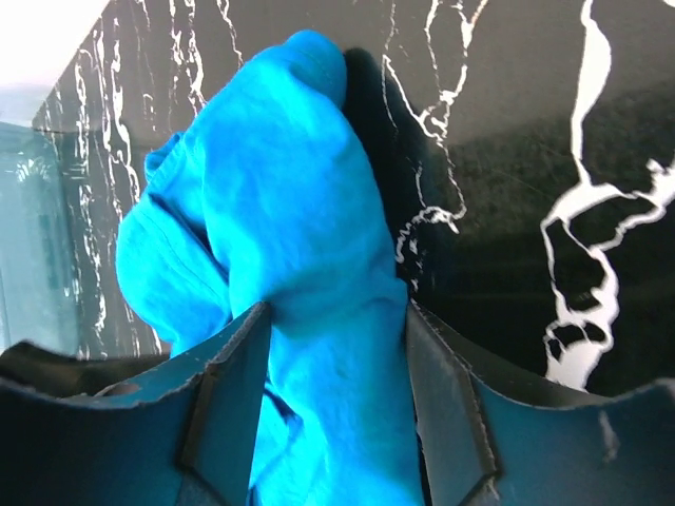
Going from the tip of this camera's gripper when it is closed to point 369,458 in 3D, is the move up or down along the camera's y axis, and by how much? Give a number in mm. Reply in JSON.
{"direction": "down", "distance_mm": 49}

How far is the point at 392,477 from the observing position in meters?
0.141

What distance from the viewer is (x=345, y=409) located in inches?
5.48

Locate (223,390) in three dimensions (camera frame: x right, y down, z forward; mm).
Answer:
(-24, 27, 84)

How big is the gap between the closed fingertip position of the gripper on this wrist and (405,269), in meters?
0.030

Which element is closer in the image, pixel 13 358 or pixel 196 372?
pixel 196 372

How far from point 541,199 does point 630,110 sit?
0.096 ft

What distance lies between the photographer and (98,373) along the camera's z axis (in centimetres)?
28.6

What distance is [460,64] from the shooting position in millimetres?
128

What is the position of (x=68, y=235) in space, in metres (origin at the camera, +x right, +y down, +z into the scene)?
(-0.346, -0.028, 0.517)

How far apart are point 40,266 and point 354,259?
0.677 meters

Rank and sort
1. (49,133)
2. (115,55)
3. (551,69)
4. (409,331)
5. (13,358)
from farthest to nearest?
(49,133) > (115,55) > (13,358) > (409,331) > (551,69)

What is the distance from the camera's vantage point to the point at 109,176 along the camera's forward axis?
0.382 metres

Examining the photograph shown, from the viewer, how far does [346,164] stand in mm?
135

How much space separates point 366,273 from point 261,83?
7.5cm

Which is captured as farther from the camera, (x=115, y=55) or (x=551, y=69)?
(x=115, y=55)

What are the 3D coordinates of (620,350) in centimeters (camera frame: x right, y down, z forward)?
(7.3, 2.4, 10.6)

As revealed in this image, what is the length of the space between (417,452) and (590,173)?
4.25 inches

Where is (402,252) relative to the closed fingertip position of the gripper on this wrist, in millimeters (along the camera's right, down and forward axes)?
(24, -21, 4)

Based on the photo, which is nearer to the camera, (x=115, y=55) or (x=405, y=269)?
(x=405, y=269)

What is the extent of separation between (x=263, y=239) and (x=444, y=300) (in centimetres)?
6.6

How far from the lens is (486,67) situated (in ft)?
0.402

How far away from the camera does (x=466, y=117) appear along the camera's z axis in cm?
12.9

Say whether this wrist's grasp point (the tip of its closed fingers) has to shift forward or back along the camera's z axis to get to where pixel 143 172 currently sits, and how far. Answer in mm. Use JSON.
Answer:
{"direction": "forward", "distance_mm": 171}

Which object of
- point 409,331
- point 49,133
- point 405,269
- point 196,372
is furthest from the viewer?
point 49,133

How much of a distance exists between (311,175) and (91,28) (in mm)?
368

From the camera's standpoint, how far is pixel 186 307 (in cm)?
18.6
